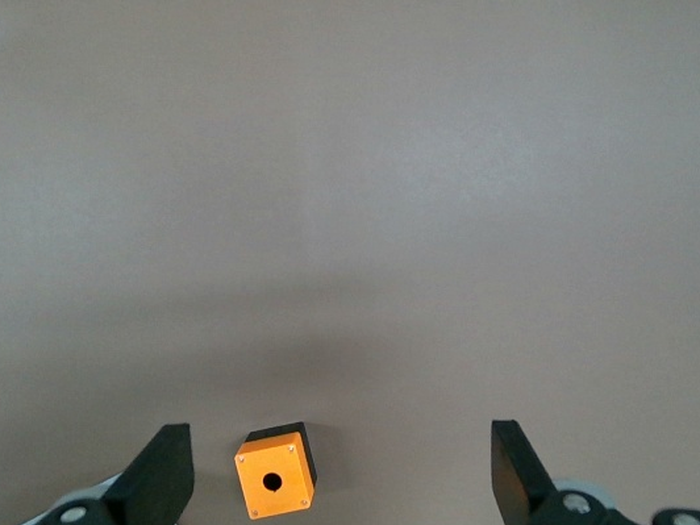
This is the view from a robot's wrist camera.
1. distance from camera to the point at (x=378, y=291)? (in centimetres) Round it. Format: JSON
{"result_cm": 63}
2. distance from camera to the point at (x=629, y=304)? (in centimetres) Round it. Format: JSON
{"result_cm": 60}
3. distance from camera to the point at (x=579, y=205)? (in centimetres) Round it. Format: JSON
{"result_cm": 59}
4. distance from camera to the point at (x=246, y=407)? (in centimetres) Round it. Format: JSON
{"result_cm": 66}
